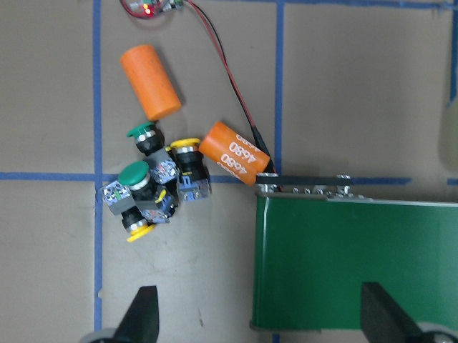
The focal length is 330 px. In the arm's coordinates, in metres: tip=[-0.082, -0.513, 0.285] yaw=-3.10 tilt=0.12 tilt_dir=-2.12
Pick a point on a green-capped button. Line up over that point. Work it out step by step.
Green-capped button: pixel (134, 173)
Where the gripper would land: (228, 212)
Gap right in the picture ≈ -0.110 m
Gap up in the picture ≈ 0.057 m
Picture right, in the arm's axes = (cos(yaw), sin(yaw)) = (cos(-3.10), sin(-3.10)) = (-0.999, -0.042)
Picture up, in the arm's axes = (-sin(yaw), cos(yaw)) = (0.042, -0.999)
Move = gap right × picture right + gap up × picture up = -0.110 × (-0.999, -0.042) + 0.057 × (0.042, -0.999) = (0.112, -0.052) m
Target = tip + move = (-0.082, -0.513) + (0.112, -0.052) = (0.030, -0.565) m
Distance to move = √(0.112² + (-0.052)²) = 0.123 m
Lined up before moving (within 0.02 m)? 0.123 ≥ 0.02, so no
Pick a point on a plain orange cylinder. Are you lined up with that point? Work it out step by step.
Plain orange cylinder: pixel (140, 62)
Where the gripper would land: (228, 212)
Gap right in the picture ≈ -0.102 m
Gap up in the picture ≈ 0.187 m
Picture right, in the arm's axes = (cos(yaw), sin(yaw)) = (cos(-3.10), sin(-3.10)) = (-0.999, -0.042)
Picture up, in the arm's axes = (-sin(yaw), cos(yaw)) = (0.042, -0.999)
Move = gap right × picture right + gap up × picture up = -0.102 × (-0.999, -0.042) + 0.187 × (0.042, -0.999) = (0.110, -0.183) m
Target = tip + move = (-0.082, -0.513) + (0.110, -0.183) = (0.028, -0.696) m
Distance to move = √(0.110² + (-0.183)²) = 0.214 m
Lined up (within 0.02 m)? 0.214 ≥ 0.02, so no
